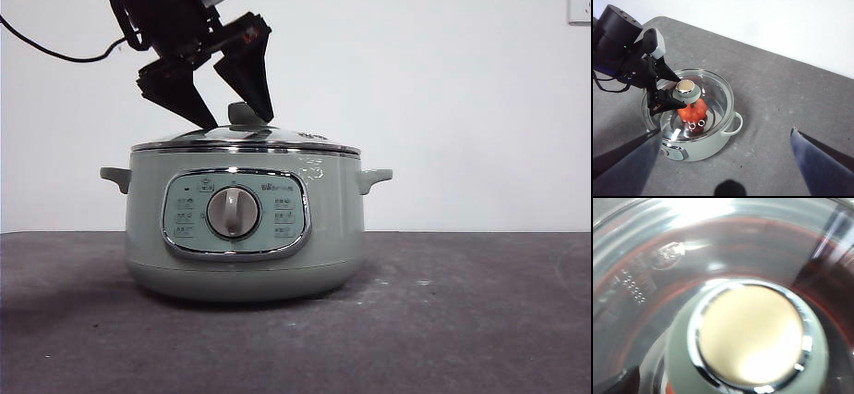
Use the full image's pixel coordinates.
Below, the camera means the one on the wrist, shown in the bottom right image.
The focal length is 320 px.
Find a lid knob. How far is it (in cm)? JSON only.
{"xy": [751, 351], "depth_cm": 11.9}
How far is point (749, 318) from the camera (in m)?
0.123
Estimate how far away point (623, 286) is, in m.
0.200
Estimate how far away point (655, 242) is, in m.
0.199
